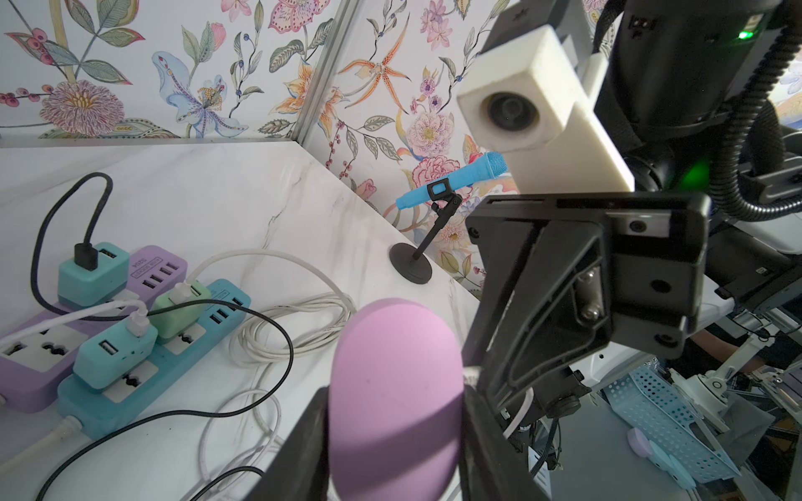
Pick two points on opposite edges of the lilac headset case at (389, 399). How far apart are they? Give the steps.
True size ≈ 3.4 cm
Opposite edges: (329, 399), (462, 399)
Size in the image = 462 − 329 = 133 px
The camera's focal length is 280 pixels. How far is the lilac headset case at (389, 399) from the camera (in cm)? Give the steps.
Distance = focal length × true size / size in the image = 280 × 3.4 / 133 = 7.2 cm
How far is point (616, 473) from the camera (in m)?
0.547
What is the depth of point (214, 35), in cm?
49.8
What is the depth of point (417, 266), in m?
0.649
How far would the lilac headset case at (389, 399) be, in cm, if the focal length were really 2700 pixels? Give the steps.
Distance = focal length × true size / size in the image = 2700 × 3.4 / 133 = 69.0 cm
